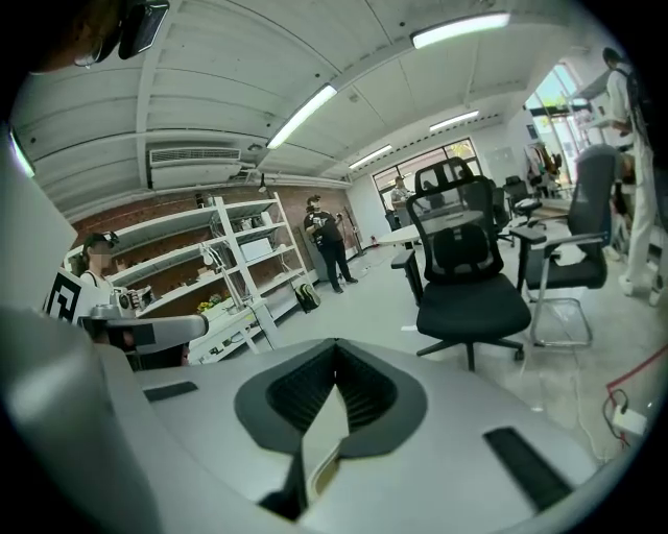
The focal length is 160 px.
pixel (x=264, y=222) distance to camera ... 2.32 m
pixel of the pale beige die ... not visible
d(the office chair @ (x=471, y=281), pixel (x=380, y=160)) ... 5.07 m
